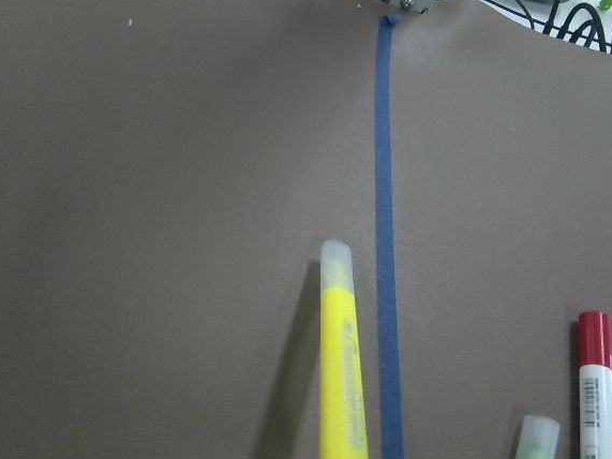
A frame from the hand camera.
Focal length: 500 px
(1) Depth of the surface at <40, 233> from the viewer? [centimetres] Roughly is fine.
Solution: About 22 cm.
(2) Estimate depth: the surface at <359, 172>. [centimetres] Roughly is fine.
Solution: About 29 cm.
(3) Check which of the surface at <516, 258> and the surface at <484, 439> is farther from the camera.
Solution: The surface at <516, 258>.
(4) Compute the depth of the surface at <230, 376> in camera coordinates. [centimetres] Roughly is fine.
Solution: About 21 cm.
(5) The surface at <456, 270> or the surface at <400, 391>: which one is farther away from the camera?
Solution: The surface at <456, 270>.
(6) What is the true 3D distance from the surface at <516, 258> to the surface at <40, 233>? [centimetres] Roughly is fine.
Solution: About 25 cm.
